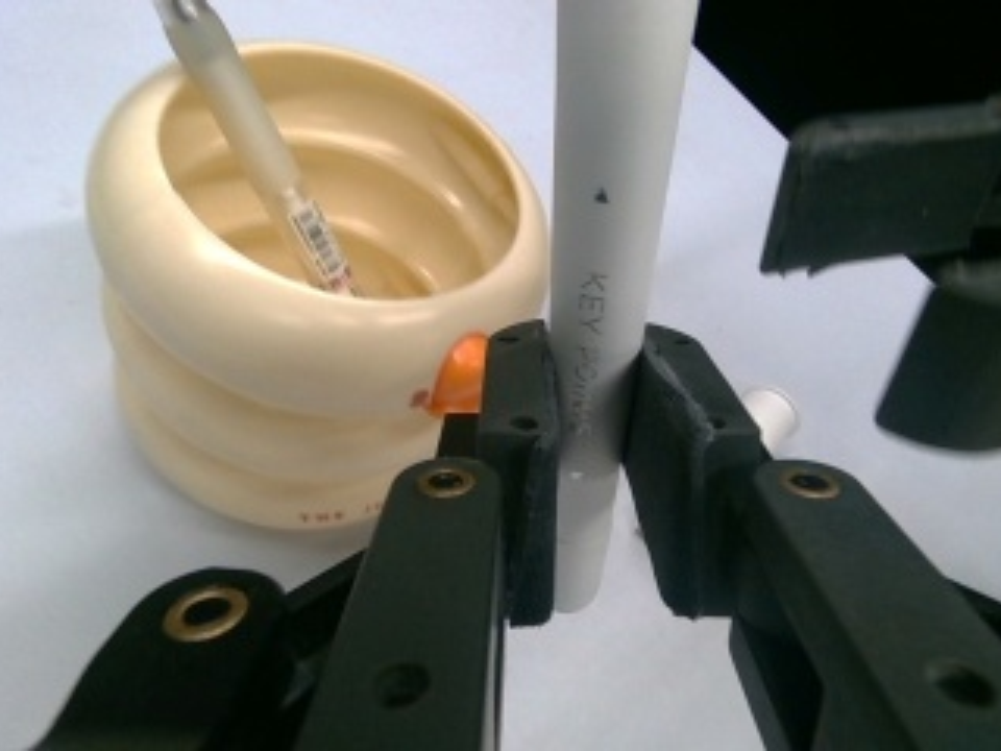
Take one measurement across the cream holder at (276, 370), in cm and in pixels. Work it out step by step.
Physical span: about 12.0 cm
Edges: (145, 451), (424, 82)
Span in the image = sqrt((424 - 145)^2 + (451 - 82)^2) = 463 px
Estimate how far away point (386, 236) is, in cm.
21.0
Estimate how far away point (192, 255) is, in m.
0.123
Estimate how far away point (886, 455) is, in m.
0.328
